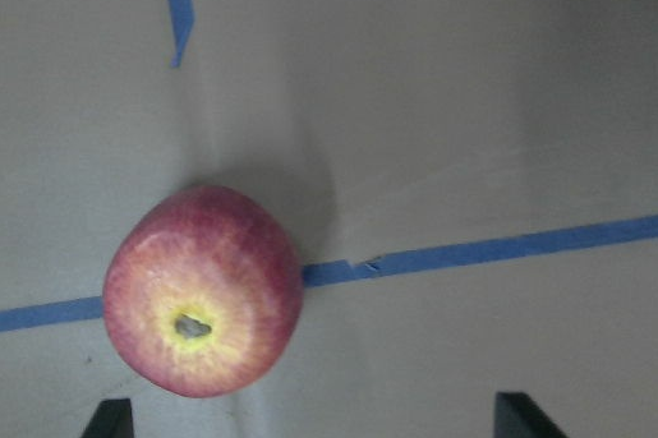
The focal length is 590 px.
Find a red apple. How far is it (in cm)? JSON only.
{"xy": [205, 284], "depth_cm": 19.8}
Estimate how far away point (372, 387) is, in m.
0.268
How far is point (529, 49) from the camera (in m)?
0.246
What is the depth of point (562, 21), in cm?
24.4
